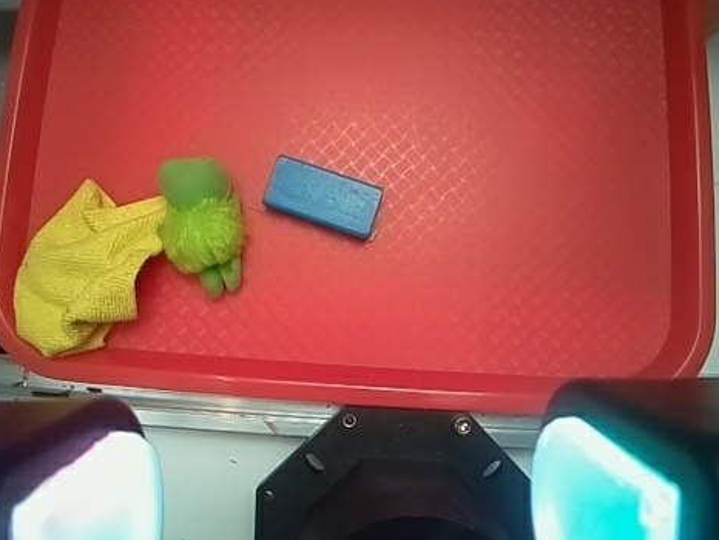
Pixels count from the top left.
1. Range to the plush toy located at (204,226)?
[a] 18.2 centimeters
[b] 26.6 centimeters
[b] 26.6 centimeters
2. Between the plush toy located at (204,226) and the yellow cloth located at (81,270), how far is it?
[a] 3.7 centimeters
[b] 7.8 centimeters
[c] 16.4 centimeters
[b] 7.8 centimeters
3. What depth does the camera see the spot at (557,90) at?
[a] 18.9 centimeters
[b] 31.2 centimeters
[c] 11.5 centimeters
[b] 31.2 centimeters
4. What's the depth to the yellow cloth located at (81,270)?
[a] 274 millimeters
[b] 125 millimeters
[a] 274 millimeters
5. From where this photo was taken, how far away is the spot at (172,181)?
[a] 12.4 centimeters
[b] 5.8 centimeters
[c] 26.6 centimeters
[c] 26.6 centimeters
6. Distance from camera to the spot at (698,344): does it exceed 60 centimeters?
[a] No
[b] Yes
[a] No
